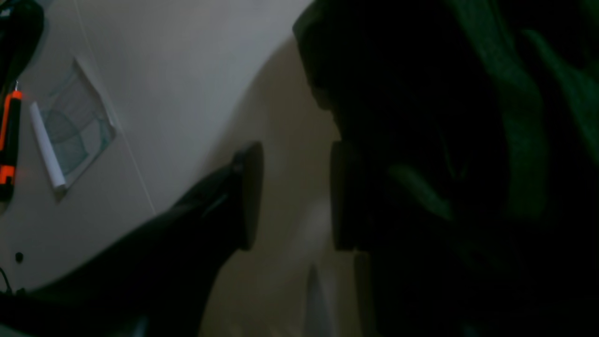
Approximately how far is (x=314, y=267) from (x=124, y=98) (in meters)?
0.253

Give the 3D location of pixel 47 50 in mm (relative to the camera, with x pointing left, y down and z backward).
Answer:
(323, -152, -313)

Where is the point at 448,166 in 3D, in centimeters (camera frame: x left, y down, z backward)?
(-8.3, -0.2, -14.6)

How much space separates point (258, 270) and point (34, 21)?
1.391ft

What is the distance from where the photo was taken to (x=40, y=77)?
0.312 meters

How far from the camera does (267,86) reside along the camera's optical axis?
0.674ft

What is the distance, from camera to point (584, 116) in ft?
0.414

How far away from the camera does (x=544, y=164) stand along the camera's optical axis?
132 millimetres

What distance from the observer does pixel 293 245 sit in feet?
0.614

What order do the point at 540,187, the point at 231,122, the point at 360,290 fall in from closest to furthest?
the point at 540,187, the point at 360,290, the point at 231,122

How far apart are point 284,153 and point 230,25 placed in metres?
0.129

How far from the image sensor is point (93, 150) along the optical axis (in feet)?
0.873

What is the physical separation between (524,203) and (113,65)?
14.63 inches

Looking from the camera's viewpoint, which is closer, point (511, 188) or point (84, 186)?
point (511, 188)

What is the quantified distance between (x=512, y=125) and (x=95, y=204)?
1.170 ft

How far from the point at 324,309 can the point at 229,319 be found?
0.261ft

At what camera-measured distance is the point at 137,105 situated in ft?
0.829

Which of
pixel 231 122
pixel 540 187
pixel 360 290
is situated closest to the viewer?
pixel 540 187

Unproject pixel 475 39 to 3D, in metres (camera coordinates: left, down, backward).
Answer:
(-0.094, -0.072, -0.138)

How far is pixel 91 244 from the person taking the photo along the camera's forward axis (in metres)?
0.261

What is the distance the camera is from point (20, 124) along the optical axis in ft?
1.032

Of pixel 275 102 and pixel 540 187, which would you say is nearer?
pixel 540 187

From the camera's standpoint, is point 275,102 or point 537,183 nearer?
point 537,183
